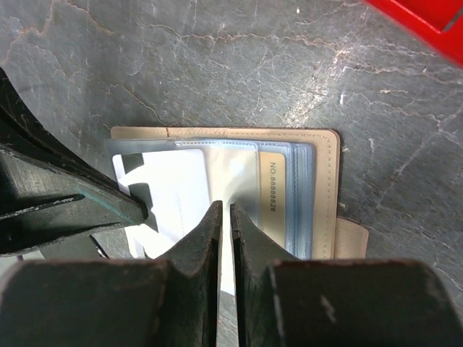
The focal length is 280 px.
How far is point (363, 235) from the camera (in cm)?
12.7
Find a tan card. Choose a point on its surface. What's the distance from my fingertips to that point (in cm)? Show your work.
Where the fingertips would meet: pixel (226, 208), depth ~ 14.9 cm
Tan card: pixel (272, 163), depth ~ 13.4 cm
Ahead = object depth - fingertip depth = 13.4 - 14.9 = -1.5 cm
Right of the fingertips ~ 2.2 cm
Down from the fingertips ~ -2.3 cm
Straight-line distance = sqrt(ahead**2 + right**2 + down**2) = sqrt((-1.5)**2 + 2.2**2 + (-2.3)**2) = 3.5 cm
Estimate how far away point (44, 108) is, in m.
0.27
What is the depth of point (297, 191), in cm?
13.1
